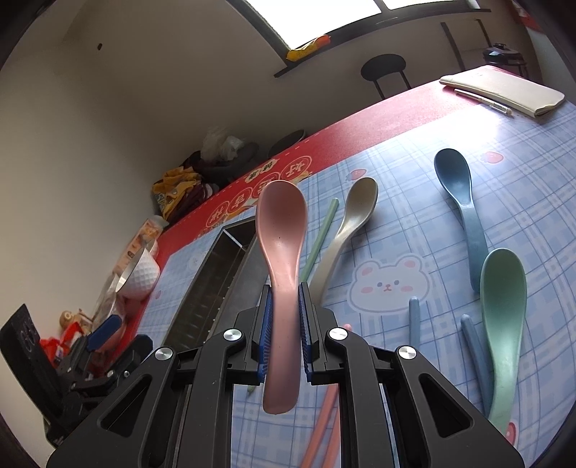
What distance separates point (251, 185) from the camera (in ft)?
1.625

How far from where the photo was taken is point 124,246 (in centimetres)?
79.2

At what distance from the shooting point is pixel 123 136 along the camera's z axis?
2.924 ft

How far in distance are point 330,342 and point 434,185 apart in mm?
194

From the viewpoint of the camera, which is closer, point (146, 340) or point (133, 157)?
point (146, 340)

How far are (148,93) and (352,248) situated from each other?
4.922 ft

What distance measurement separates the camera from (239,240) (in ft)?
1.048

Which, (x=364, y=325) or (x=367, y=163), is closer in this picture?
(x=364, y=325)

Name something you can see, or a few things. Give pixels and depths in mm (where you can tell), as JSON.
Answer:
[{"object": "green chopstick", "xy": [320, 238], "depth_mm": 231}, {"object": "green spoon", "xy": [504, 324]}, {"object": "pink spoon", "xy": [283, 252], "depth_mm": 133}, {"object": "folded cloth", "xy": [504, 90]}, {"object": "beige spoon", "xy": [346, 230], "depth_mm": 199}, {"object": "blue spoon", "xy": [464, 212], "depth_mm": 124}]

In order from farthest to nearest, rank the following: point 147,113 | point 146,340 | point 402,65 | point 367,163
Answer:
point 147,113
point 402,65
point 367,163
point 146,340

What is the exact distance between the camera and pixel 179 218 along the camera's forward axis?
838mm

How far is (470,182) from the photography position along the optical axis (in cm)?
14.1

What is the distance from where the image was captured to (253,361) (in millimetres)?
67

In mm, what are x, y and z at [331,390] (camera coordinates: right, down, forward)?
(32, 101, 123)

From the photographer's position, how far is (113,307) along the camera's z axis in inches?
15.92

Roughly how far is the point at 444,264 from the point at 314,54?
1.159m

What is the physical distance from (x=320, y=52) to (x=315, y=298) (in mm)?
1170

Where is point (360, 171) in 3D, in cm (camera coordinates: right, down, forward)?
(10.2, -9.0, 27.4)
